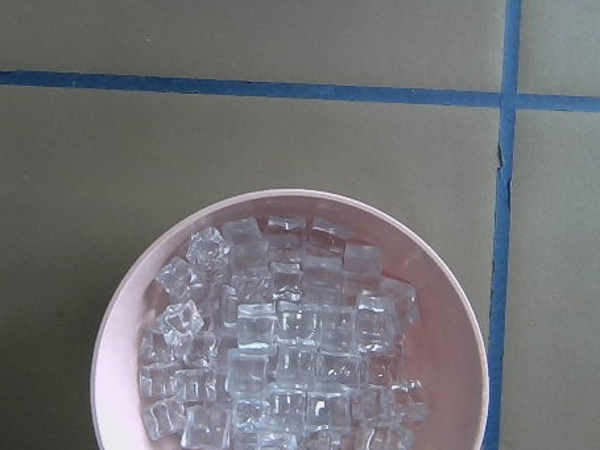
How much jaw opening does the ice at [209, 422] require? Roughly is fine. 3 cm wide.
